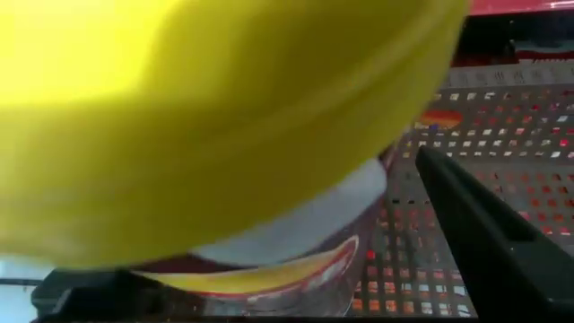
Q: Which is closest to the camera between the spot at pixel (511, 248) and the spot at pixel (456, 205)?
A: the spot at pixel (511, 248)
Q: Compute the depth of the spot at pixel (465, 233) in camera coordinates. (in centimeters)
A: about 8.9 centimetres
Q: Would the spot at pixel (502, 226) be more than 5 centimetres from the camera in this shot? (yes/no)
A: yes
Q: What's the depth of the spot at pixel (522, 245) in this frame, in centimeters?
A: about 7.4 centimetres
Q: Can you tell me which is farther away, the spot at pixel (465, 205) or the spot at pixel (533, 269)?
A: the spot at pixel (465, 205)
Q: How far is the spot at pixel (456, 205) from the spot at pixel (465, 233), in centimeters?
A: about 0.9 centimetres
